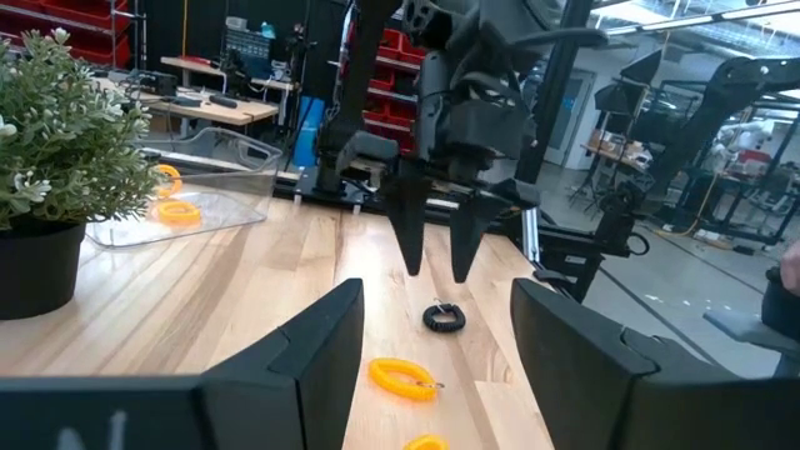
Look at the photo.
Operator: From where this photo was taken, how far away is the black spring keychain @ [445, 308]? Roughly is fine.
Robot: Roughly 19 in.
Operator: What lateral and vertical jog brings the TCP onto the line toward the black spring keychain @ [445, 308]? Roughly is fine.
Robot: 2 in right, then 8 in down.
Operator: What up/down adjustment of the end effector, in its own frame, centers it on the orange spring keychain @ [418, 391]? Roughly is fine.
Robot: 8 in down.
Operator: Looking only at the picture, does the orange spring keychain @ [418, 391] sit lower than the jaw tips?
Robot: Yes.
